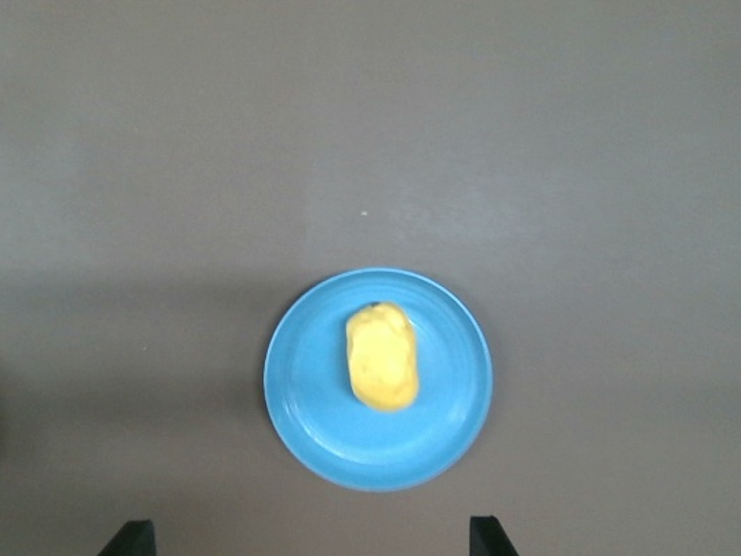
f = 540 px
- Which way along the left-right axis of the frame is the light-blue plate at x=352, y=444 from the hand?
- Right
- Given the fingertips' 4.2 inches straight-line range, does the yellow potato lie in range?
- No
